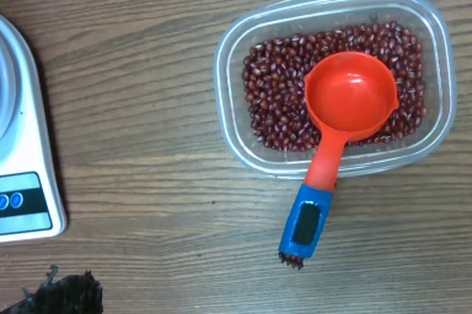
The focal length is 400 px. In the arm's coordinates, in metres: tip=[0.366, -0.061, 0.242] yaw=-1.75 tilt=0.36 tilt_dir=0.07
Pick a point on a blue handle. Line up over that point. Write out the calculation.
Blue handle: at (305, 225)
Going straight down, the gripper lands at: (322, 184)
Offset right in the picture ~ -0.011 m
Offset up in the picture ~ -0.025 m
Picture right, in the arm's axes = (cos(yaw), sin(yaw)) = (cos(-1.75), sin(-1.75)) = (-0.178, -0.984)
Picture up, in the arm's axes = (-sin(yaw), cos(yaw)) = (0.984, -0.178)
Move = offset right * picture right + offset up * picture up = -0.011 * (-0.178, -0.984) + (-0.025) * (0.984, -0.178) = (-0.023, 0.015) m
Target = tip + move = (0.366, -0.061) + (-0.023, 0.015) = (0.343, -0.046) m
Length of the move = sqrt((-0.023)**2 + 0.015**2) = 0.027 m
Lined up before moving (within 0.02 m)? 0.027 >= 0.02, so no
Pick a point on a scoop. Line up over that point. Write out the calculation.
Scoop: at (352, 86)
Going straight down, the gripper lands at: (322, 184)
Offset right in the picture ~ 0.019 m
Offset up in the picture ~ 0.067 m
Picture right, in the arm's axes = (cos(yaw), sin(yaw)) = (cos(-1.75), sin(-1.75)) = (-0.178, -0.984)
Picture up, in the arm's axes = (-sin(yaw), cos(yaw)) = (0.984, -0.178)
Move = offset right * picture right + offset up * picture up = 0.019 * (-0.178, -0.984) + 0.067 * (0.984, -0.178) = (0.063, -0.031) m
Target = tip + move = (0.366, -0.061) + (0.063, -0.031) = (0.429, -0.092) m
Length of the move = sqrt(0.063**2 + (-0.031)**2) = 0.070 m
Lined up before moving (within 0.02 m)? 0.070 >= 0.02, so no
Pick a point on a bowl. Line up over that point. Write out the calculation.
Bowl: at (316, 12)
Going straight down, the gripper lands at: (322, 184)
Offset right in the picture ~ -0.006 m
Offset up in the picture ~ 0.115 m
Picture right, in the arm's axes = (cos(yaw), sin(yaw)) = (cos(-1.75), sin(-1.75)) = (-0.178, -0.984)
Picture up, in the arm's axes = (-sin(yaw), cos(yaw)) = (0.984, -0.178)
Move = offset right * picture right + offset up * picture up = -0.006 * (-0.178, -0.984) + 0.115 * (0.984, -0.178) = (0.114, -0.015) m
Target = tip + move = (0.366, -0.061) + (0.114, -0.015) = (0.480, -0.076) m
Length of the move = sqrt(0.114**2 + (-0.015)**2) = 0.115 m
Lined up before moving (within 0.02 m)? 0.115 >= 0.02, so no
